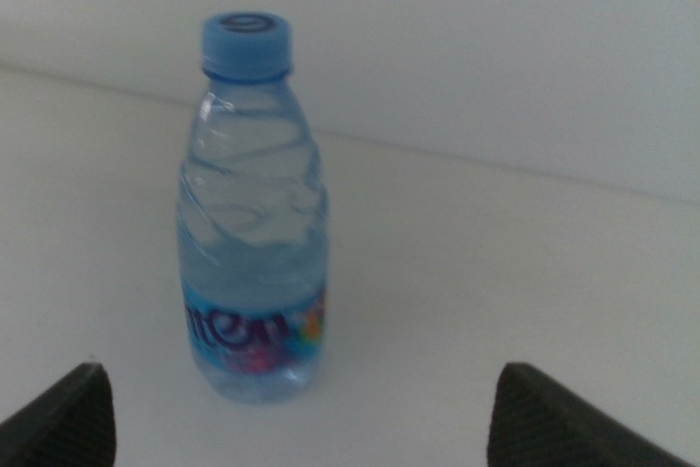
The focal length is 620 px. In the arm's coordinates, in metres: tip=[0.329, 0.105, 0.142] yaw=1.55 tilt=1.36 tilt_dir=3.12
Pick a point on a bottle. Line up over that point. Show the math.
Bottle: at (252, 218)
Spot straight below the gripper: below the picture
Gap right in the picture ≈ -0.013 m
Gap up in the picture ≈ 0.124 m
Picture right, in the arm's axes = (cos(yaw), sin(yaw)) = (cos(1.55), sin(1.55)) = (0.021, 1.000)
Picture up, in the arm's axes = (-sin(yaw), cos(yaw)) = (-1.000, 0.021)
Move = gap right * picture right + gap up * picture up = -0.013 * (0.021, 1.000) + 0.124 * (-1.000, 0.021) = (-0.124, -0.010) m
Goal = tip + move = (0.329, 0.105) + (-0.124, -0.010) = (0.205, 0.095) m
Distance to move = sqrt((-0.124)^2 + (-0.010)^2) = 0.124 m
Lined up before the move (within 0.02 m)? 0.124 >= 0.02, so no
